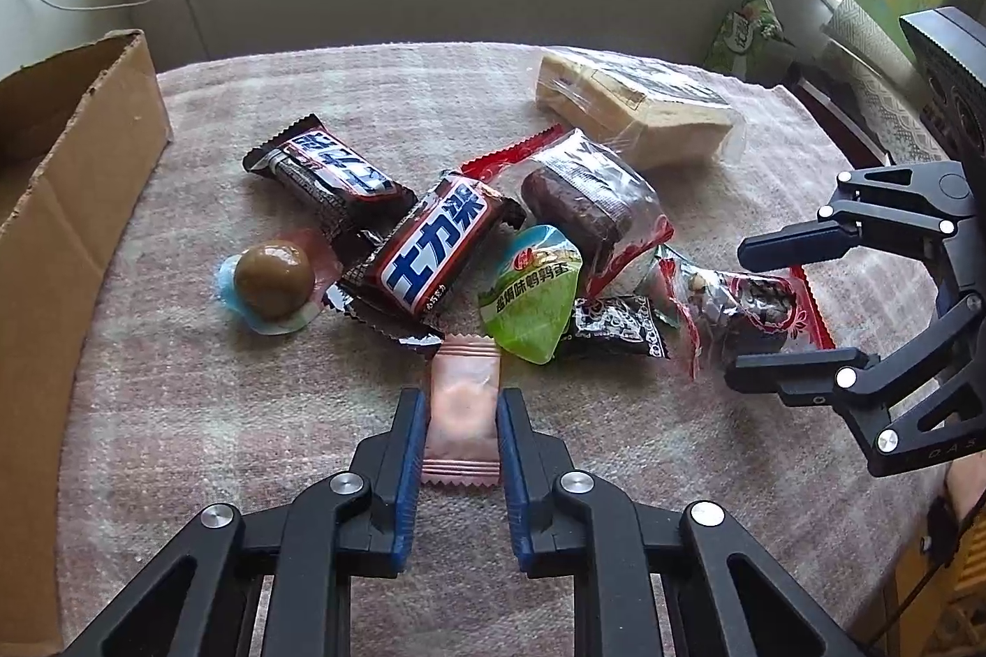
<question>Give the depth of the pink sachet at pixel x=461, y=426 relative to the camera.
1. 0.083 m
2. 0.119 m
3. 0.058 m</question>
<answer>2. 0.119 m</answer>
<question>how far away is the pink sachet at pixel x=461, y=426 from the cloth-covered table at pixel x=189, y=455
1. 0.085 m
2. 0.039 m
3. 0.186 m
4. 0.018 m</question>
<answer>1. 0.085 m</answer>
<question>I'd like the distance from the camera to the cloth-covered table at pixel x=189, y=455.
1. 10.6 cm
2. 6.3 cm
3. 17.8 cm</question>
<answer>1. 10.6 cm</answer>
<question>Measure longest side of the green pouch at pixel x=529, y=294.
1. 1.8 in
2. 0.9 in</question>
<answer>1. 1.8 in</answer>
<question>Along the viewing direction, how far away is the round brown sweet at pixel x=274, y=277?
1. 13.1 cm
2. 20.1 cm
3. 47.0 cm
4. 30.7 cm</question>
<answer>1. 13.1 cm</answer>
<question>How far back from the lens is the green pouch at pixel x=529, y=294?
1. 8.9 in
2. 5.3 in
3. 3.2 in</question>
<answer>2. 5.3 in</answer>
